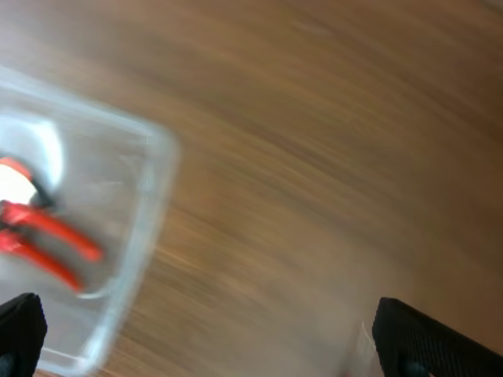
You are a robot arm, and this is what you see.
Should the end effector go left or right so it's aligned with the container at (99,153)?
left
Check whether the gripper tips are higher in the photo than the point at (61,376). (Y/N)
Y
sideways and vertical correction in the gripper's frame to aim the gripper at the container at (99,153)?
4.3 in left; 1.5 in down
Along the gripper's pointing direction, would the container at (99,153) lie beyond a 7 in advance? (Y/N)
Y
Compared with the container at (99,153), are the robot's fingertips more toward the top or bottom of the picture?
bottom
